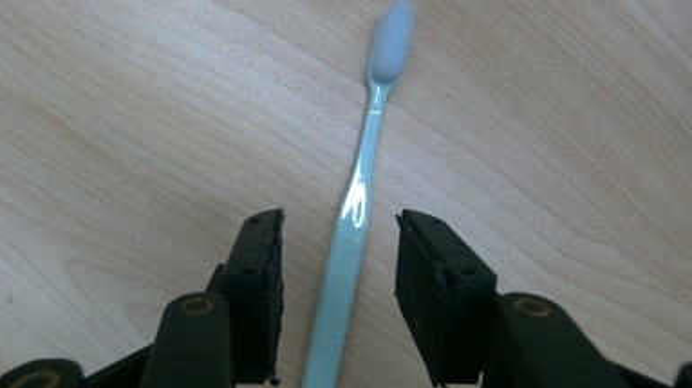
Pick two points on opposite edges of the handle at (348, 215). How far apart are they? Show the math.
Actual size ≈ 1.2 cm
Endpoints: (338, 213), (368, 220)
Apparent size = √((368 - 338)² + (220 - 213)²) = 31 px
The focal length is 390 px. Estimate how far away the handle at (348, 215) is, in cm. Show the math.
Depth = focal length · actual size / apparent size = 390 · 1.2 / 31 = 15.1 cm
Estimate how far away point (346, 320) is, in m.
0.15
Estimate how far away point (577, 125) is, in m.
0.15
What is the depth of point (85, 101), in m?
0.15
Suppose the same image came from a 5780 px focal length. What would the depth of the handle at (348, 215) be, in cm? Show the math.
Depth = focal length · actual size / apparent size = 5780 · 1.2 / 31 = 223.7 cm
